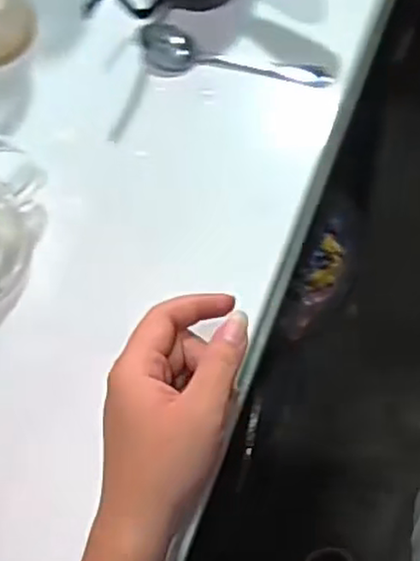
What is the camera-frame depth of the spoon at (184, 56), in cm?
48.6
